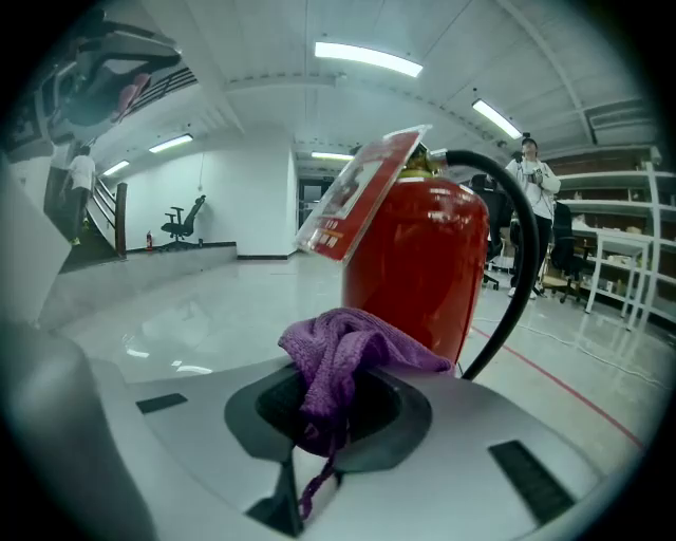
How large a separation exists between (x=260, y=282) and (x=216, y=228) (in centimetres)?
240.1

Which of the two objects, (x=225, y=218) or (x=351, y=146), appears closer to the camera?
(x=225, y=218)

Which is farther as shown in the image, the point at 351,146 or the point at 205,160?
the point at 351,146

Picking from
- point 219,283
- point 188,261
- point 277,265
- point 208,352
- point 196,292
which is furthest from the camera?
point 277,265

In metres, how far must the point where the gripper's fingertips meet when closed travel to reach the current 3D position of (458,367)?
0.522

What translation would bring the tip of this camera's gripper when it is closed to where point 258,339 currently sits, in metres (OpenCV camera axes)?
(-0.284, 0.203, 0.440)

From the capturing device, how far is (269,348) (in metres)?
0.506

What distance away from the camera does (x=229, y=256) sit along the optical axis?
100.61 inches

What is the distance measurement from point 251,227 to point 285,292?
92.01 inches

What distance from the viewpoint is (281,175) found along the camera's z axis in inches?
106.89

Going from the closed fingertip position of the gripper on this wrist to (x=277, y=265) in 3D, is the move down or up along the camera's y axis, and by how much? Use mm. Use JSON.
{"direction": "up", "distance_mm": 153}

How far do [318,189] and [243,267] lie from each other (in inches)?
165.53

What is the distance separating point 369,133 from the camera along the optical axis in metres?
2.789

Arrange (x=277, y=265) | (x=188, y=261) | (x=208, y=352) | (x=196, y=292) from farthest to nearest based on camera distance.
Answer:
1. (x=277, y=265)
2. (x=188, y=261)
3. (x=196, y=292)
4. (x=208, y=352)

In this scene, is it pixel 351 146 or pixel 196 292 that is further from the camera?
pixel 351 146

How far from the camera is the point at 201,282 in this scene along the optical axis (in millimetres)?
1236

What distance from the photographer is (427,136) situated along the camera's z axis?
2.537m

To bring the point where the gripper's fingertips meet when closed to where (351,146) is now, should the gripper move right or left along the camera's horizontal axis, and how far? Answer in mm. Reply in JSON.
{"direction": "right", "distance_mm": 416}

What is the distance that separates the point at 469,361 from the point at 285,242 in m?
3.095

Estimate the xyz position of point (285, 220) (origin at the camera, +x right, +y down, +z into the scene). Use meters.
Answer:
(-0.939, -0.997, 2.902)

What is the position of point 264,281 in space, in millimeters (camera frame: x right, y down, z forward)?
(-646, 86, 1398)

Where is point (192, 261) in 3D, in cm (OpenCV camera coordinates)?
(-175.2, -13.4, 158.5)

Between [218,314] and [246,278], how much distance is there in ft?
2.779

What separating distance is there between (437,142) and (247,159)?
4105 millimetres

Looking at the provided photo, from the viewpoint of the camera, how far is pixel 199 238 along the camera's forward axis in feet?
8.821

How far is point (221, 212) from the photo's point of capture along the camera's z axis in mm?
2674

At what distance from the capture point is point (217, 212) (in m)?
2.659
